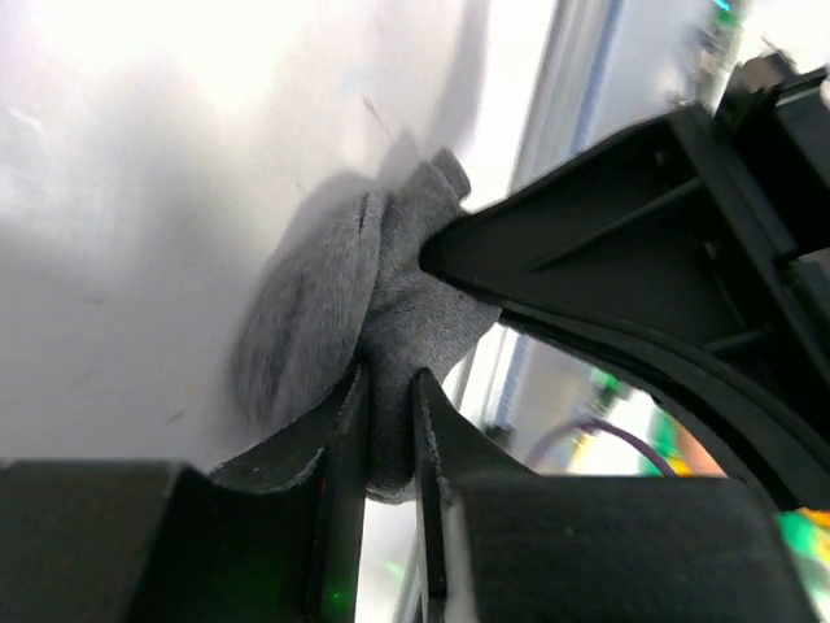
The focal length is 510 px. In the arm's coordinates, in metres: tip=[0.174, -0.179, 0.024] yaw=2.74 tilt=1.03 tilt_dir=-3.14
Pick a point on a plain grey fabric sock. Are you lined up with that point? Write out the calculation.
Plain grey fabric sock: at (350, 297)
Going straight down, the gripper lands at: (335, 351)
Gap right in the image ≈ -0.005 m, ignoring height (the point only appears right of the landing spot because of the viewpoint)
Gap up in the image ≈ 0.025 m
Image right, in the arm's axes = (cos(yaw), sin(yaw)) = (cos(2.74), sin(2.74)) = (-0.920, 0.391)
Image up, in the arm's axes = (-sin(yaw), cos(yaw)) = (-0.391, -0.920)
Move = gap right × image right + gap up × image up = -0.005 × (-0.920, 0.391) + 0.025 × (-0.391, -0.920) = (-0.005, -0.025) m
New position = tip + move = (0.174, -0.179) + (-0.005, -0.025) = (0.169, -0.204) m
Length of the move = √((-0.005)² + (-0.025)²) = 0.025 m
Lined up (within 0.02 m)? 0.025 ≥ 0.02, so no
